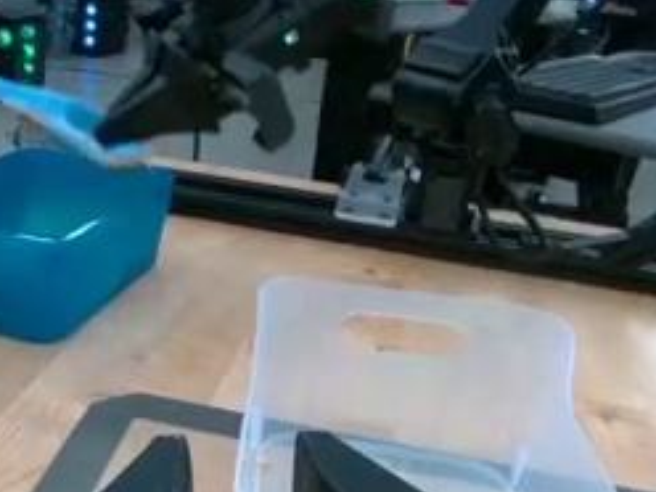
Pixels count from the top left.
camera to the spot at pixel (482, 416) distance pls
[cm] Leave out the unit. 43.9
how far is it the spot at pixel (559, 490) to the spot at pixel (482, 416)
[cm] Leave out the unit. 5.2
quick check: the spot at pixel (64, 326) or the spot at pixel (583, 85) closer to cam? spot at pixel (64, 326)
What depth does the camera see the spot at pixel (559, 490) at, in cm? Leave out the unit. 40.3
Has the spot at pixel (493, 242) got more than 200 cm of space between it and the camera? Nope.
